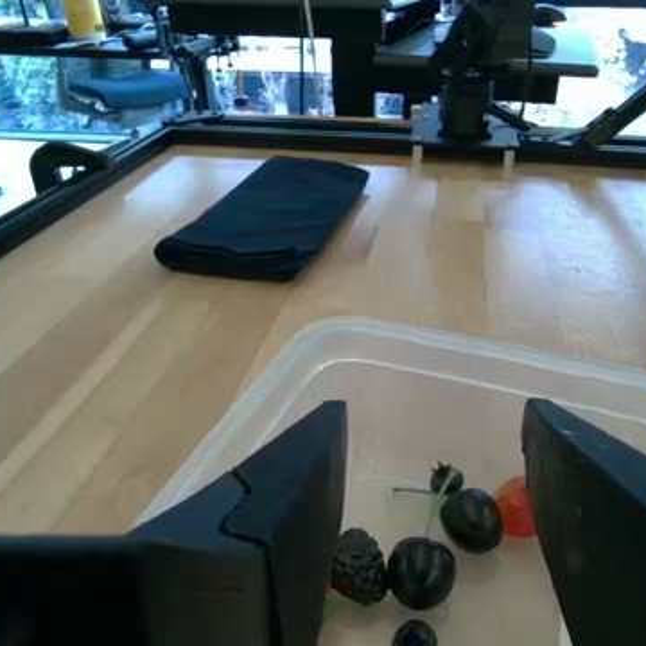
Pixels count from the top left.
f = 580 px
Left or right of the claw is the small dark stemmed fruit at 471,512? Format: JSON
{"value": "right"}
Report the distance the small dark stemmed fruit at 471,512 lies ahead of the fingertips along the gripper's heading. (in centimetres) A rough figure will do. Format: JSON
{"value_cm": 10}
